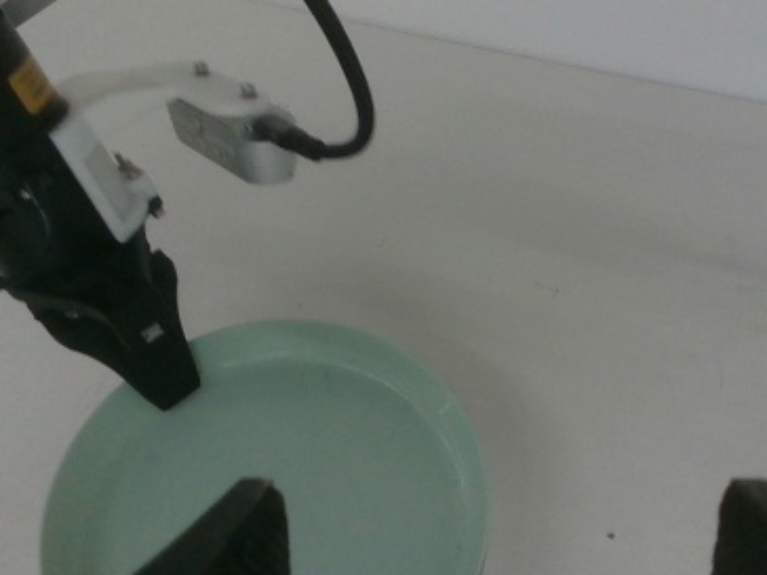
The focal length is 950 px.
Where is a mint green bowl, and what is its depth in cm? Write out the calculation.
Location: (317, 413)
Edges: (67, 451), (486, 527)
Size in the image = sqrt((486 - 67)^2 + (527 - 451)^2) = 426 px
Physical size: about 19.1 cm
Depth = focal length * physical size / size in the image = 950 * 19.1 / 426 = 42.6 cm
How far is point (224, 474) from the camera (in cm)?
45.0
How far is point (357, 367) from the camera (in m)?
0.47
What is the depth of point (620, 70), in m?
0.67
